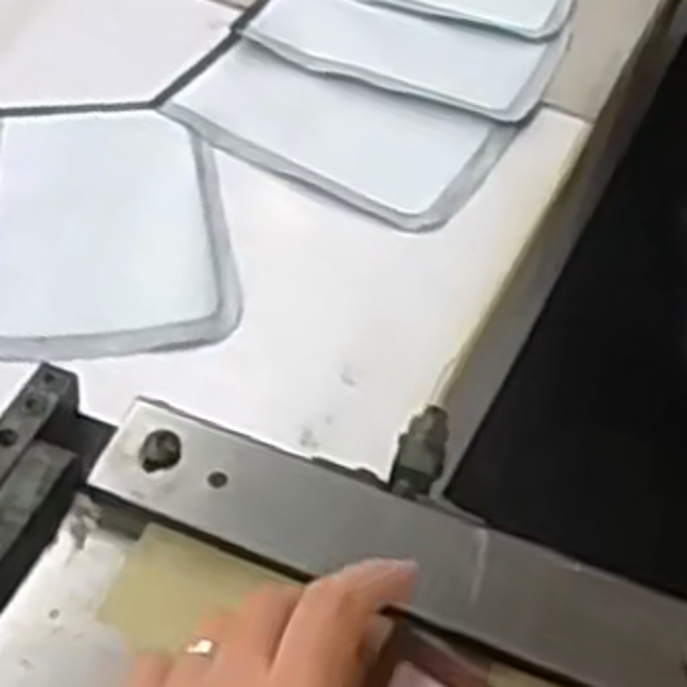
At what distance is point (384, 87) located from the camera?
800mm

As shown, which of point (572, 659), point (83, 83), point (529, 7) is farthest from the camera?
point (529, 7)

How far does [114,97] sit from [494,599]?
45.0cm

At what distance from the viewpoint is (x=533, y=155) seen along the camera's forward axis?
76.8 cm

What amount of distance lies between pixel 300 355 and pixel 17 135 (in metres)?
0.222

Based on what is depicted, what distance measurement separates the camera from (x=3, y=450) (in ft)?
1.493

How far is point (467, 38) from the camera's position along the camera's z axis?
0.840 meters

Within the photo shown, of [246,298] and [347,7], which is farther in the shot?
[347,7]

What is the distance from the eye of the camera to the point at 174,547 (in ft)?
1.467

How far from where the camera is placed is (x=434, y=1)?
0.869m

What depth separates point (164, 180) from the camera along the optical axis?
74.2 centimetres

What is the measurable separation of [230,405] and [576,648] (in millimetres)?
255

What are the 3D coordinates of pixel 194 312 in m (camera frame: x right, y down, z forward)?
(-0.075, -0.016, 0.683)

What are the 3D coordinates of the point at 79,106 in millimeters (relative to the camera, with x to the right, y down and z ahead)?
(-153, -137, 772)

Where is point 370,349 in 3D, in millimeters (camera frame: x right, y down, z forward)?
(13, 3, 675)

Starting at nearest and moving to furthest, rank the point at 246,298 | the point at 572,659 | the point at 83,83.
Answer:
the point at 572,659 → the point at 246,298 → the point at 83,83

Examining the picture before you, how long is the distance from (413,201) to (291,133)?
86 mm

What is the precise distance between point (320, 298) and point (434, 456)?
230 millimetres

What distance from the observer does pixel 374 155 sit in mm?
761

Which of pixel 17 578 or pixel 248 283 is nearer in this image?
pixel 17 578

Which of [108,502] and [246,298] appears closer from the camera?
[108,502]

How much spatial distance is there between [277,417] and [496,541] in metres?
0.213

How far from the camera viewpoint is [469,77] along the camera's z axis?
0.810m
